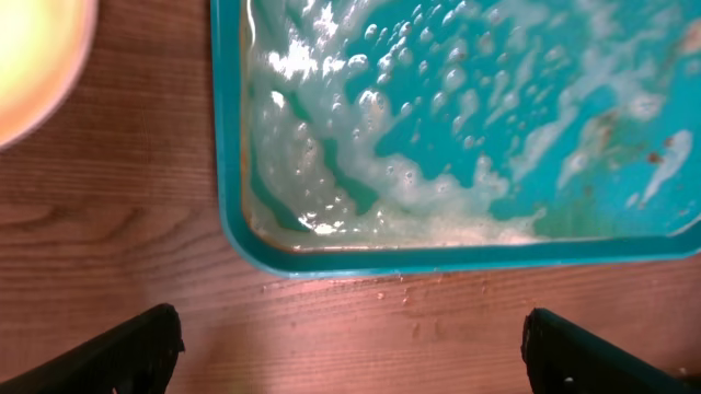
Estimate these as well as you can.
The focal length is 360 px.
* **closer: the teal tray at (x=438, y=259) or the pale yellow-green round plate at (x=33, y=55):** pale yellow-green round plate
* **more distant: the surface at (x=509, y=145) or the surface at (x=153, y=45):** surface at (x=509, y=145)
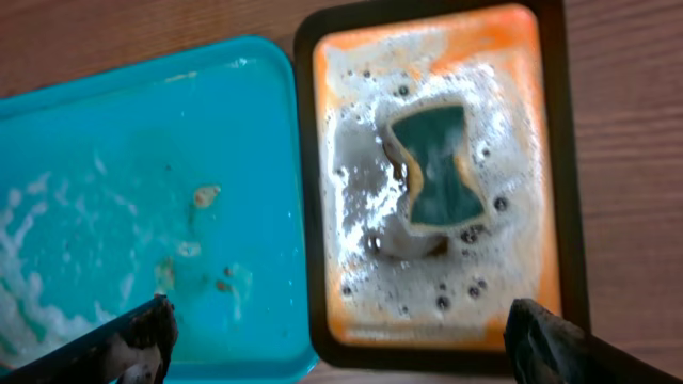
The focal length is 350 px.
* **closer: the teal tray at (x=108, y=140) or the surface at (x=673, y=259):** surface at (x=673, y=259)
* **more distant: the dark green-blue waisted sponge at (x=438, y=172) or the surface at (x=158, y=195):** surface at (x=158, y=195)
